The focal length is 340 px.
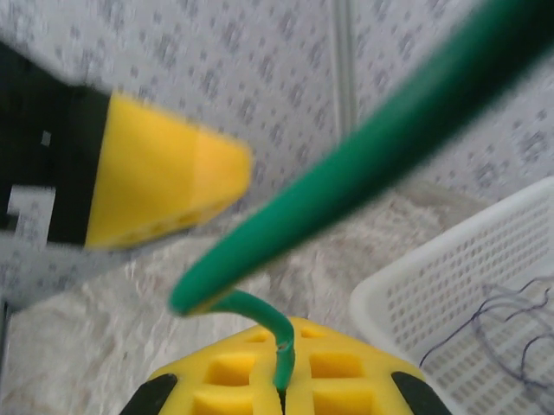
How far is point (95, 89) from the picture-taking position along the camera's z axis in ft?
0.404

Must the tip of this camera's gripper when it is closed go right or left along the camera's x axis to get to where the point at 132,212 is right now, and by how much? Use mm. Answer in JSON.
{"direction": "left", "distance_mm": 50}

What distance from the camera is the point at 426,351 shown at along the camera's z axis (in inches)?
13.20

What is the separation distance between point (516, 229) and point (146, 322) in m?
0.459

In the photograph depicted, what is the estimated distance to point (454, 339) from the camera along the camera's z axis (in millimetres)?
345

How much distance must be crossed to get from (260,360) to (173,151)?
0.244ft

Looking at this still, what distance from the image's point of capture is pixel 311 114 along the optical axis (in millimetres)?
725

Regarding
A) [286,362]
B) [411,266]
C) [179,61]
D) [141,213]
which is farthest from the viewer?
[179,61]

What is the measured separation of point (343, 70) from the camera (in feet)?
2.322

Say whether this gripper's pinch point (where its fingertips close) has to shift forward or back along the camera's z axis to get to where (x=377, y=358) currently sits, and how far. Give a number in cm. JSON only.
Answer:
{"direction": "back", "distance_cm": 2.6}

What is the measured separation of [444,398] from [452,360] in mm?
141

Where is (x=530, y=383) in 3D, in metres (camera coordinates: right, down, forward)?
(0.225, 0.157, 0.299)

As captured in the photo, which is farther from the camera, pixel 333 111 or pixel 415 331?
pixel 333 111

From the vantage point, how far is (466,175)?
587 millimetres

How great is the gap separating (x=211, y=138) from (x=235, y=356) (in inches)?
2.74

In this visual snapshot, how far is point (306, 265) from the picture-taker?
486 mm

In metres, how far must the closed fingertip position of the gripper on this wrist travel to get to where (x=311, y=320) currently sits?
0.328

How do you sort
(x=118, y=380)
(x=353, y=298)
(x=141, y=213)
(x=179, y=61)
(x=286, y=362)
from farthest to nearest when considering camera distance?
1. (x=179, y=61)
2. (x=118, y=380)
3. (x=353, y=298)
4. (x=141, y=213)
5. (x=286, y=362)

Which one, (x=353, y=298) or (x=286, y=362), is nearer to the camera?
(x=286, y=362)

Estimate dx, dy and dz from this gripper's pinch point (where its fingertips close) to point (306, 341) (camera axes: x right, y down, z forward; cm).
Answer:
(0.5, -0.5, -1.7)

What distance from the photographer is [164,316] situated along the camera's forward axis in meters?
0.444

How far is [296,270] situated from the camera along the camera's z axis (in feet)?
1.576

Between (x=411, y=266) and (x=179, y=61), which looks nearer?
(x=411, y=266)

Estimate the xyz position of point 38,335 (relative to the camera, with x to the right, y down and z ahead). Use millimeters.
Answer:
(-320, 171, 447)

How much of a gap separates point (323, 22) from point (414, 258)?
0.537 m

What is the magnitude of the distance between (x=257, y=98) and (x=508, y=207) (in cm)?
45.4

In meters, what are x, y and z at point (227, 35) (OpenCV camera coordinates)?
(-0.086, -0.293, 0.569)
